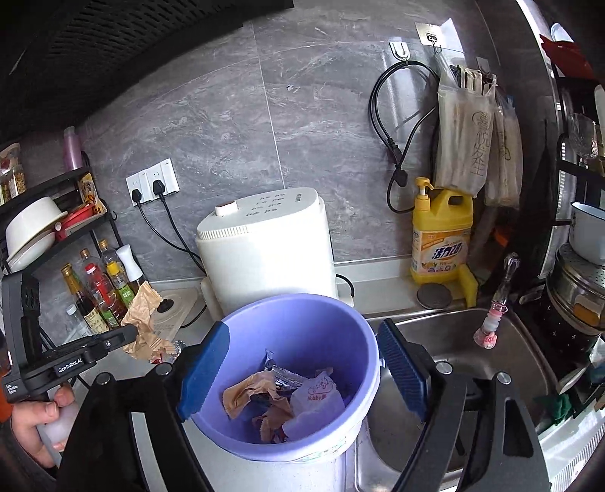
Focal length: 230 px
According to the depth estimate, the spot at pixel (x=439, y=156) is 0.367 metres from the camera.
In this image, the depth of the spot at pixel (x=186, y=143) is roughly 0.437 metres.
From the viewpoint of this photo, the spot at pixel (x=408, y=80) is 0.333 metres away.
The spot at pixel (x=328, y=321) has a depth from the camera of 0.262 metres.
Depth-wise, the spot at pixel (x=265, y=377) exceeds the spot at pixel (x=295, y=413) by 0.044 metres.
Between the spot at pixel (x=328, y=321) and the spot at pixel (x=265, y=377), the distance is 0.102 metres.
